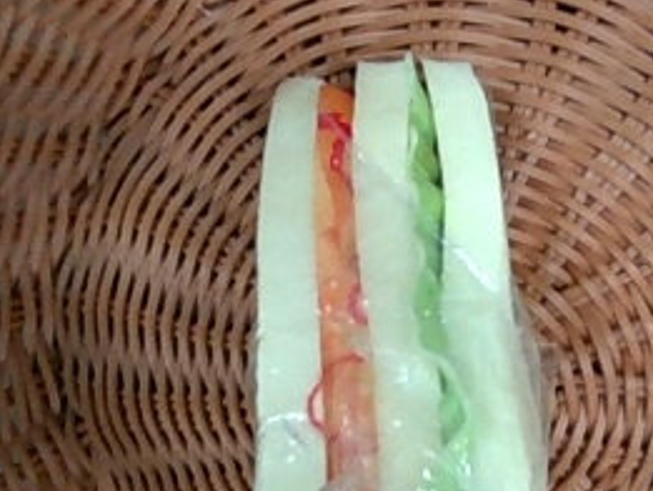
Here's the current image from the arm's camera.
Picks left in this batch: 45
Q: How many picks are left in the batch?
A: There are 45 picks left in the batch.
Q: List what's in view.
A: wrapped sandwich, brown wicker basket
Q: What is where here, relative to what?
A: wrapped sandwich on the woven wicker
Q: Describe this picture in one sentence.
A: A sandwich with orange and green fillings, wrapped in clear plastic, lies on brown wicker weave.
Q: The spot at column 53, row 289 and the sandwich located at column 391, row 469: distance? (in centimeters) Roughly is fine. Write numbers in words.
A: thirteen centimetres
